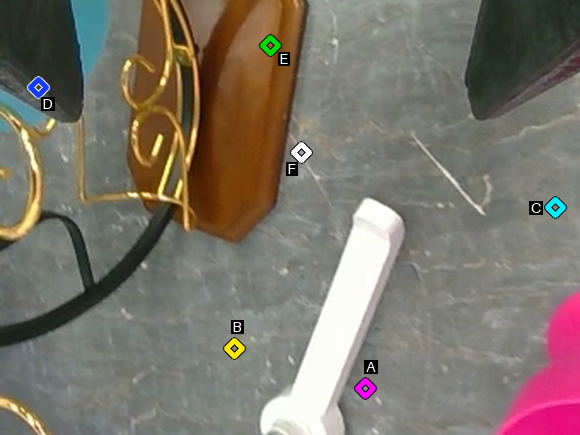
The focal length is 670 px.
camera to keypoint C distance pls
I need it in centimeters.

39.9 cm

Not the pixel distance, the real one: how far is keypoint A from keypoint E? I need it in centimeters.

25.1 cm

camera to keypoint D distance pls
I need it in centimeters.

11.8 cm

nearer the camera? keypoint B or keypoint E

keypoint E

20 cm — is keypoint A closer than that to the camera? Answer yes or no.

no

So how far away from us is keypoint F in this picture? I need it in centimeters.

47.3 cm

